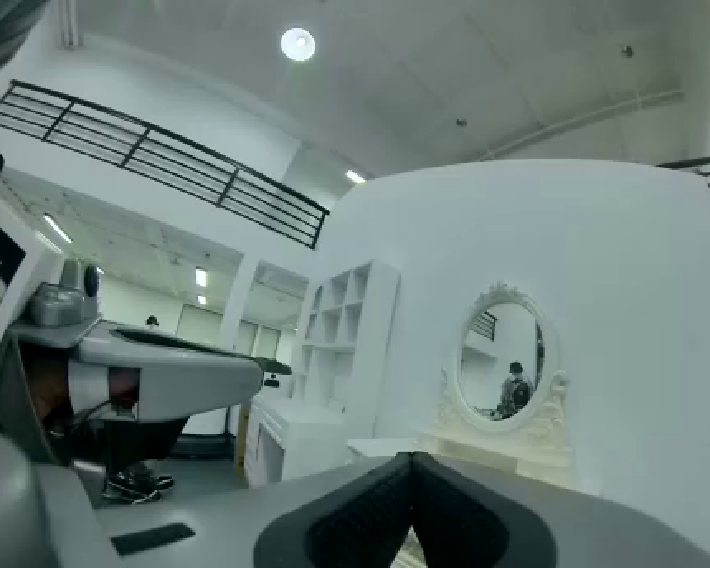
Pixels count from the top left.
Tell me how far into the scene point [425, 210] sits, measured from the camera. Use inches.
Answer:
Looks like 78.7 in.
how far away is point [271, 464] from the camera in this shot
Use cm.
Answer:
The depth is 141.5 cm.
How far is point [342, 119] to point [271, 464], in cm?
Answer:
roughly 548.4 cm
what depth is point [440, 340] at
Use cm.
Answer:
Looks like 133.7 cm.
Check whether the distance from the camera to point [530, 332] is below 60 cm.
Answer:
No
